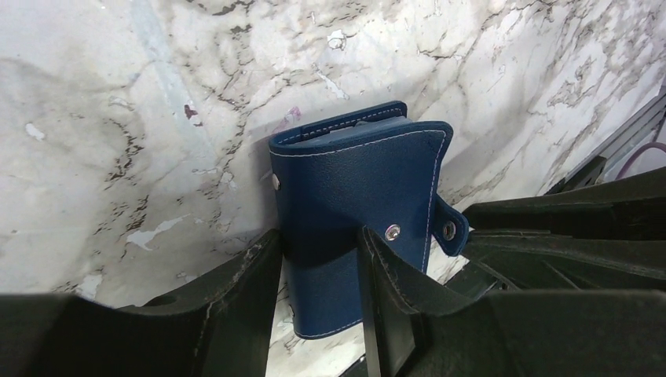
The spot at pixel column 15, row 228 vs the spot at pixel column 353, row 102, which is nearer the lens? spot at pixel column 15, row 228
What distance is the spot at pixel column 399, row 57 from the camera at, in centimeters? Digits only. 15.3
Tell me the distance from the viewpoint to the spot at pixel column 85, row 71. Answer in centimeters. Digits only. 8.9
